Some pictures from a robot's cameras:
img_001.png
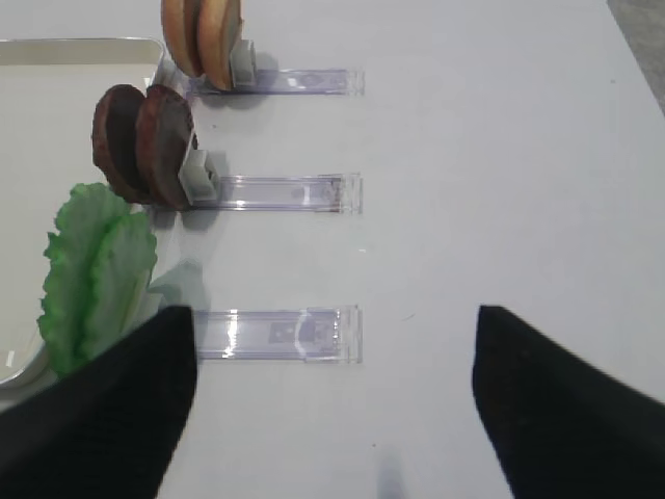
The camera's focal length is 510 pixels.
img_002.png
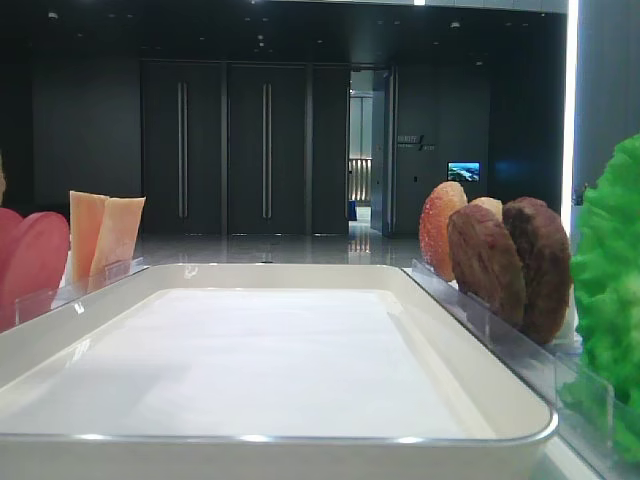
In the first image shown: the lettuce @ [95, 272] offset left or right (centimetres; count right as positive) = -11.9
